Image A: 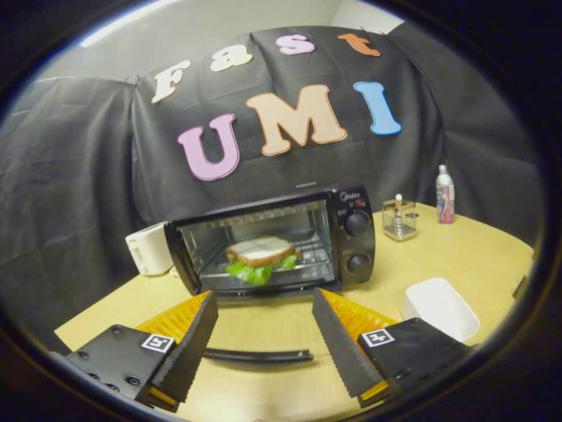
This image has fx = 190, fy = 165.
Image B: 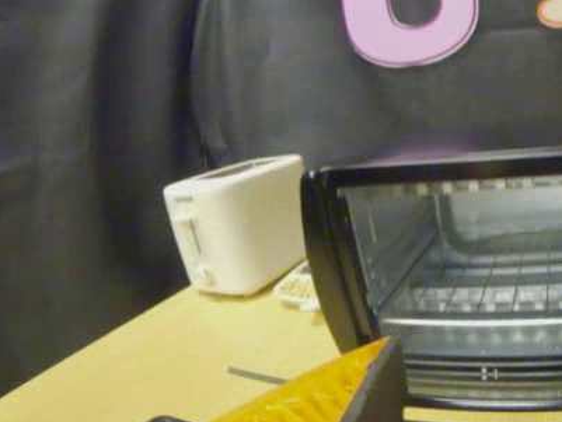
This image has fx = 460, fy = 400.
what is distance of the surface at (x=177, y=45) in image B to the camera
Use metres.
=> 0.975 m
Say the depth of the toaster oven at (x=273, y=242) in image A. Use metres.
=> 0.343 m
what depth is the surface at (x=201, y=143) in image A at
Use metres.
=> 0.763 m
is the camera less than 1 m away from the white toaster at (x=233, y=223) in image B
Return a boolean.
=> true
